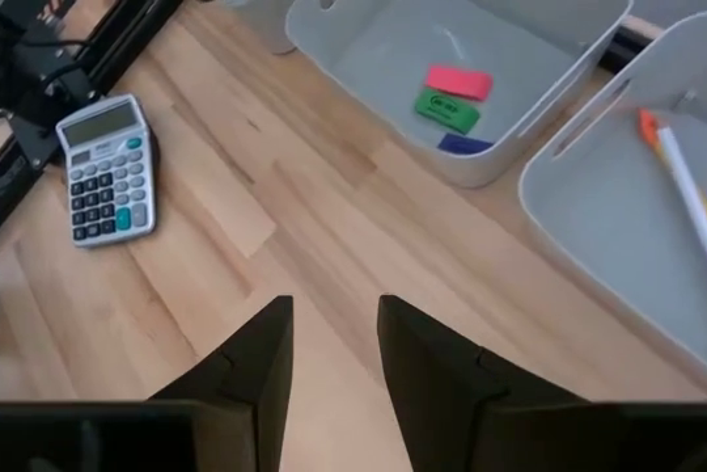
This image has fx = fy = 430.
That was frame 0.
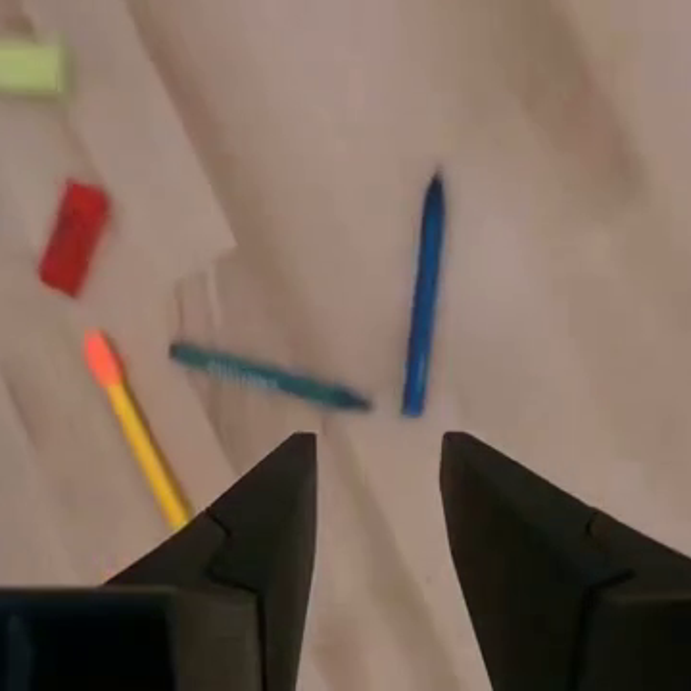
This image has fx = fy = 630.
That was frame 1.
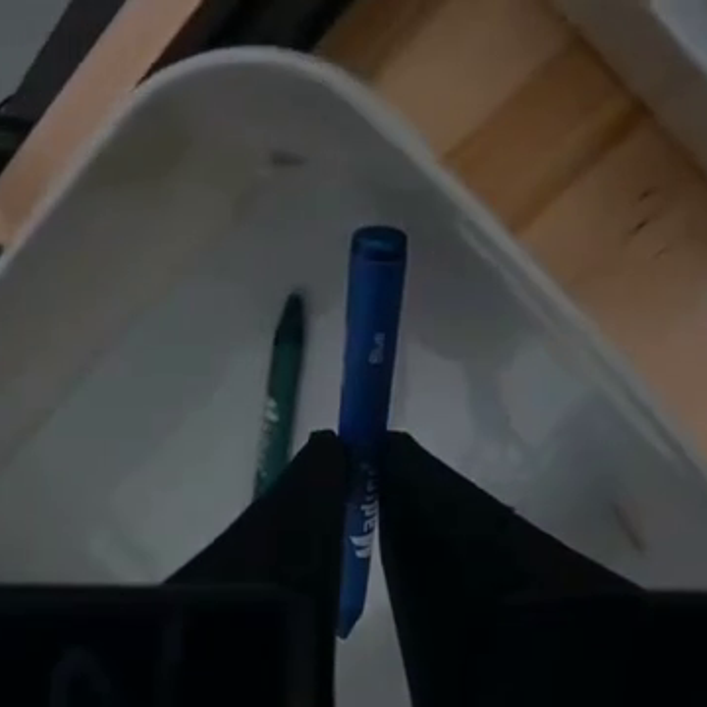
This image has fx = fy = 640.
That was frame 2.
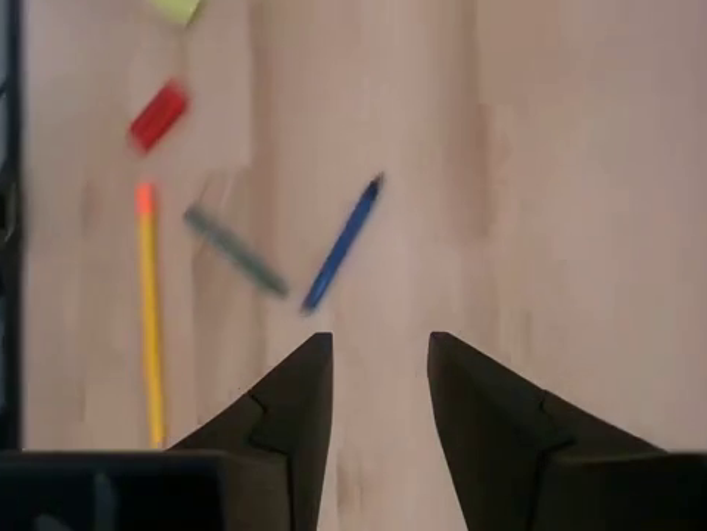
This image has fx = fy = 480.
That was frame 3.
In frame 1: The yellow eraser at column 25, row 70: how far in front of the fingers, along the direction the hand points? around 212 mm
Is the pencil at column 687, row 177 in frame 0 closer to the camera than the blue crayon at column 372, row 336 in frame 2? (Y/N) N
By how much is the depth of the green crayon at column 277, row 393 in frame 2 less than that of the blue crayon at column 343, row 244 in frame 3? 100 mm
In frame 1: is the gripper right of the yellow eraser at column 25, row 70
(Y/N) Y
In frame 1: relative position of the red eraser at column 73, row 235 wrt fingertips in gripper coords left 124 mm, up 7 mm, forward 179 mm
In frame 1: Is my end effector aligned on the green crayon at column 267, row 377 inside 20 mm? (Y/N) N
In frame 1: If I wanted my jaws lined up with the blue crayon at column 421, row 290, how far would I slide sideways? right 23 mm
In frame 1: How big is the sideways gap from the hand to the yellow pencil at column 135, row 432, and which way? left 94 mm
